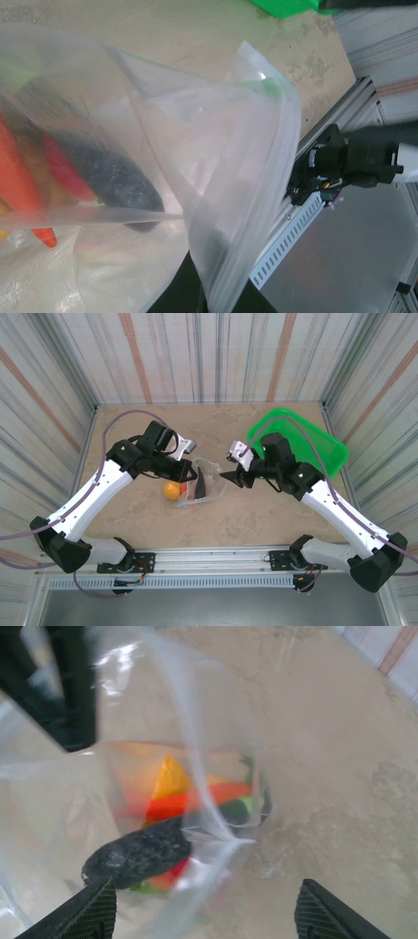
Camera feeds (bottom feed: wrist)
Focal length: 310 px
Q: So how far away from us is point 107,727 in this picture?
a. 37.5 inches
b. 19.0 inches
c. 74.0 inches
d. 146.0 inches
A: b
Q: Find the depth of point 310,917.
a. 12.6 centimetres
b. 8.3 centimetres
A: b
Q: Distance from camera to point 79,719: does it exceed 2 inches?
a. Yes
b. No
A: a
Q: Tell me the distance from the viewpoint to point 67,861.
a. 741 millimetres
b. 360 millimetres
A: b
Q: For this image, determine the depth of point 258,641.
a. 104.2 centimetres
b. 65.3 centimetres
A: b
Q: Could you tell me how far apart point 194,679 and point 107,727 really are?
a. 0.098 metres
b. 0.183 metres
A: b
